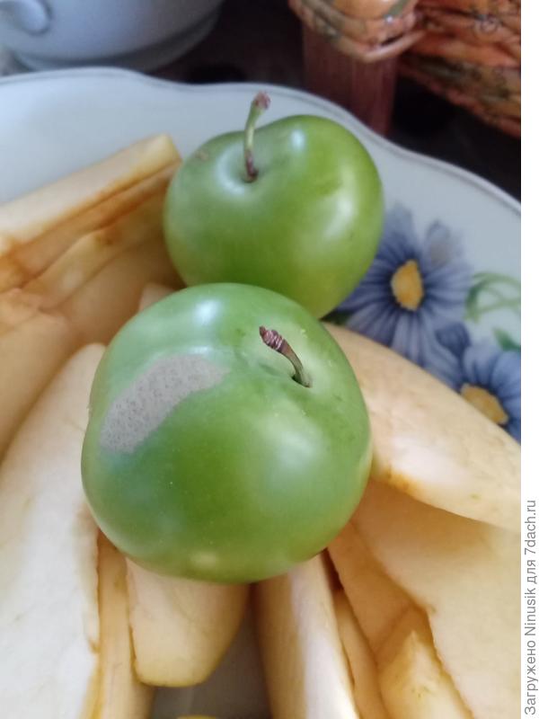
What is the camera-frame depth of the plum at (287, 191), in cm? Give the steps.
Opposite edges: (171, 180), (381, 235)
Actual span parallel to the image plane ≈ 4.7 cm
Span in the image = √((381 − 171)² + (235 − 180)²) = 217 px
Focal length ≈ 520 px
Distance = focal length × actual span ÷ span in the image = 520 × 4.7 ÷ 217 = 11.3 cm
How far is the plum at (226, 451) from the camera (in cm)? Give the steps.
Opposite edges: (226, 283), (226, 582)
Actual span parallel to the image plane ≈ 4.8 cm
Span in the image = 582 − 283 = 299 px
Distance = focal length × actual span ÷ span in the image = 520 × 4.8 ÷ 299 = 8.3 cm
